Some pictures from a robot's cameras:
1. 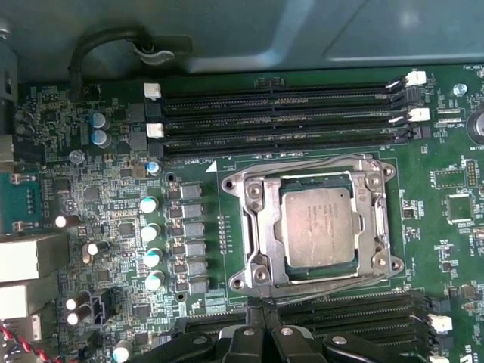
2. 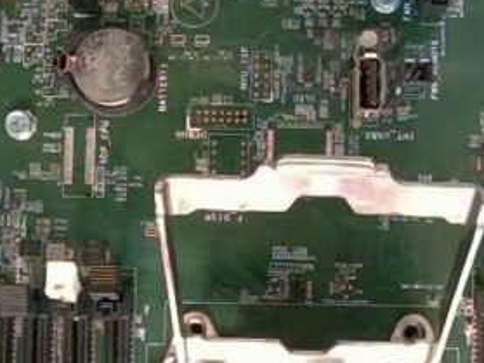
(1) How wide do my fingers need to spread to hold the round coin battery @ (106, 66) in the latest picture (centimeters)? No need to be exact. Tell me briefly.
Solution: 2 centimetres
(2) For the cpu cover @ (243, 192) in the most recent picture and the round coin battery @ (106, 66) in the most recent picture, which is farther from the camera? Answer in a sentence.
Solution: I'd go with the round coin battery.
